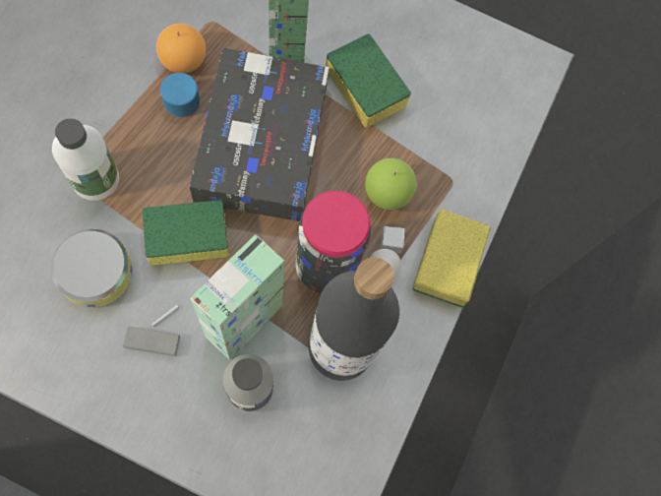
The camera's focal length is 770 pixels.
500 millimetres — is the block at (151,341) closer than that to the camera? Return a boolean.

false

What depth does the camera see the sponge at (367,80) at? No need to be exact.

956 millimetres

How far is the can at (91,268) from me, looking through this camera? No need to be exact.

856 millimetres

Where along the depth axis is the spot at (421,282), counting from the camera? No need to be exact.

883 millimetres

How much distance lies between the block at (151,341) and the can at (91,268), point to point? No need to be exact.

105 millimetres

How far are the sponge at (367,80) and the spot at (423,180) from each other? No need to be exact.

143 millimetres

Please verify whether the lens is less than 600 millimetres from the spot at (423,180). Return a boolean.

false

